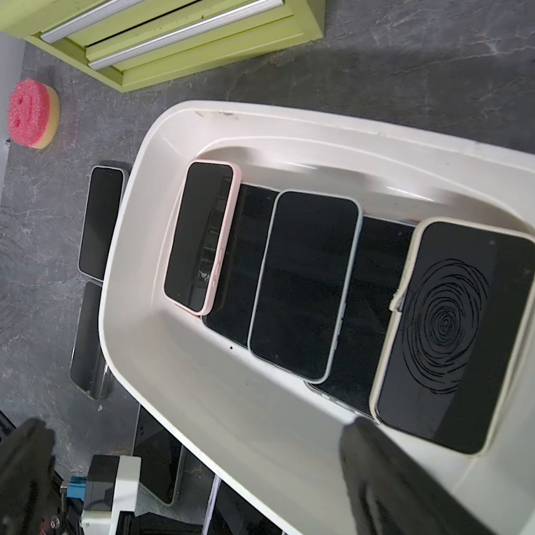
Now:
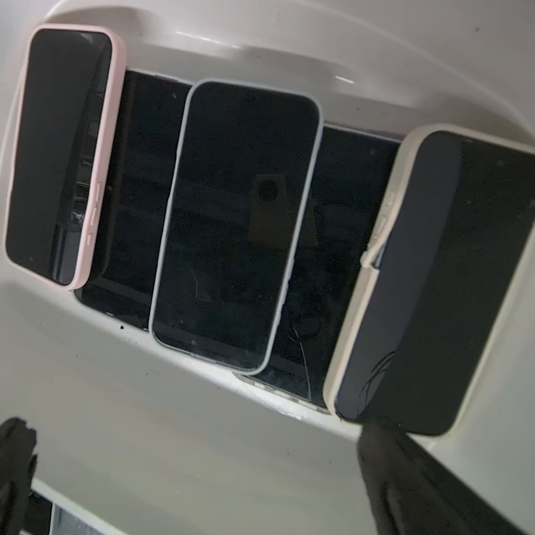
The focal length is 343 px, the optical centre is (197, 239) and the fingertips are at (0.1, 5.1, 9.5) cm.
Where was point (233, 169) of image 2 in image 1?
[304, 243]
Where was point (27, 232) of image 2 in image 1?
[177, 277]
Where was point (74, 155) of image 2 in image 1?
[206, 229]
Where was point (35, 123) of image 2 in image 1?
[186, 213]
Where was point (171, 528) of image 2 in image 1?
[258, 481]
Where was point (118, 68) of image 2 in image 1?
[236, 184]
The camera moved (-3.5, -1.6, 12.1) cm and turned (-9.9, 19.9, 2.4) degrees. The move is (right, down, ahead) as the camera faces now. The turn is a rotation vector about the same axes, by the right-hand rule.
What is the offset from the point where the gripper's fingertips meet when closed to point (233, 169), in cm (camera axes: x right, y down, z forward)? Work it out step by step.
Same point in image 1: (304, 243)
Lens distortion: small
Without the rotation = (304, 243) rotated by (9.9, -19.9, -2.4) degrees = (181, 182)
Disparity in x = 181 − 233 = -52 px
Pixels from centre = 181 − 197 = -16 px
Depth = (focal length × move right − pixels from centre × move ahead) / disparity = (343 × (-3.5) − (-16) × 12.1) / (-52) = (-1200.5 − (-193.6)) / (-52) = -1006.9 / (-52) = 19.4 cm
Right of the camera ≈ 2.0 cm
Down from the camera ≈ -3.7 cm
From the fingertips = (right, down, depth) − fingertips = (2.0, -3.7, 19.4) − (0.1, 5.1, 9.5) = (1.9, -8.8, 9.9) cm
Between the fingers? no
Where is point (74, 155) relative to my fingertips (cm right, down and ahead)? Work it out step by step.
Same point in image 1: (206, 229)
Lens distortion: small, but non-square pixels can throw off triangulation
Depth by eye ≈ 21.3 cm
Right of the camera ≈ -7.6 cm
Down from the camera ≈ -4.9 cm
From the fingertips = (right, down, depth) − fingertips = (-7.6, -4.9, 21.3) − (0.1, 5.1, 9.5) = (-7.7, -10.0, 11.8) cm
Between the fingers? no
